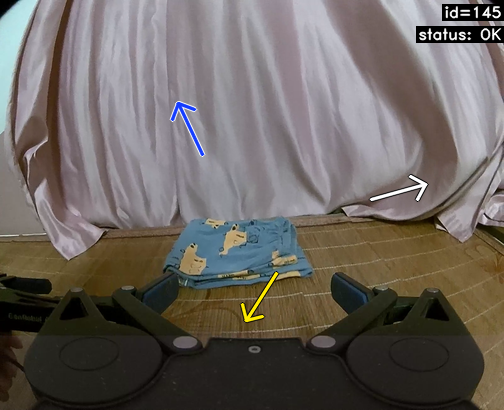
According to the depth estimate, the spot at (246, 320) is twenty-seven centimetres from the camera.
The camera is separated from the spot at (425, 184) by forty-one centimetres.
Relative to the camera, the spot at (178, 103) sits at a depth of forty-five centimetres.
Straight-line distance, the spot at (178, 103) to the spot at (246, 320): forty-five centimetres.
